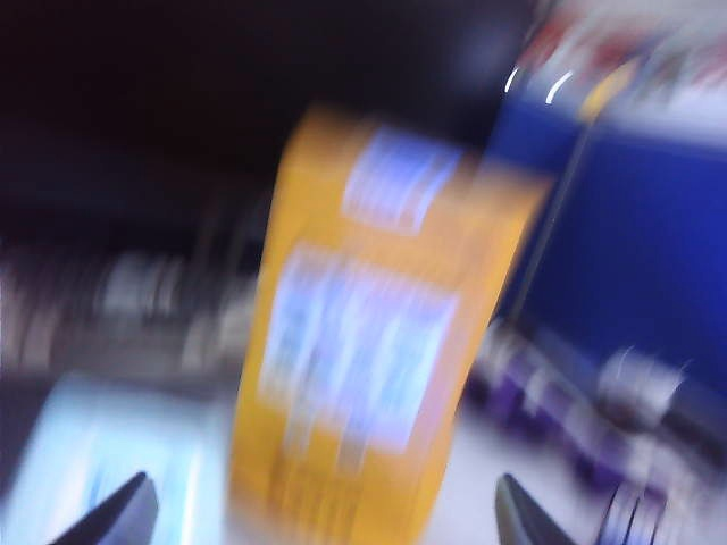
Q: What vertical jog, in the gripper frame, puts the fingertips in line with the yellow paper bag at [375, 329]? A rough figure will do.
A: Down 5 inches.
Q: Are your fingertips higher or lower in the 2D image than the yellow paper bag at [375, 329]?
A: Lower.
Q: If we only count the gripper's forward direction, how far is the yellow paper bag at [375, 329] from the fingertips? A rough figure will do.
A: About 8 inches.
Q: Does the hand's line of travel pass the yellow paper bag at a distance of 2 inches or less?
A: No.
